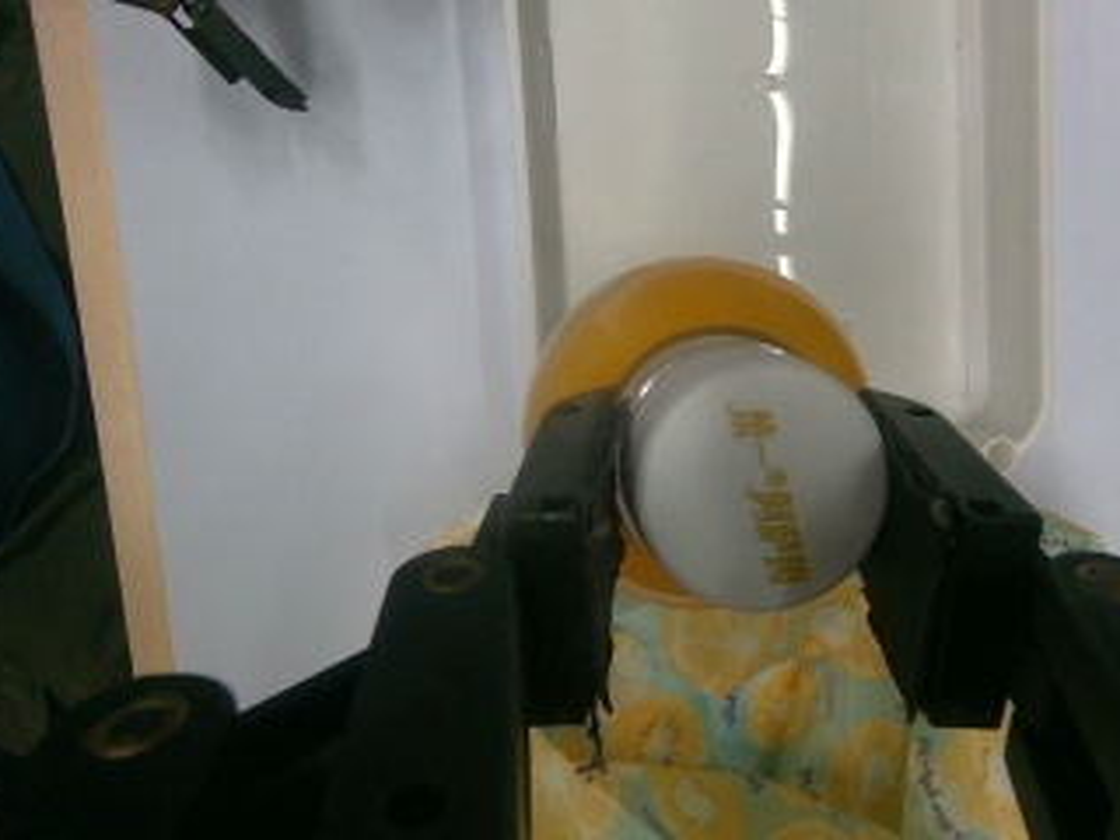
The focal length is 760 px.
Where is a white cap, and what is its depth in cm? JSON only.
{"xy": [757, 470], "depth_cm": 8.9}
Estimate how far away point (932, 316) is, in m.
0.327
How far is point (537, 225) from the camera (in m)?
0.294
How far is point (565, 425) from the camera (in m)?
0.095
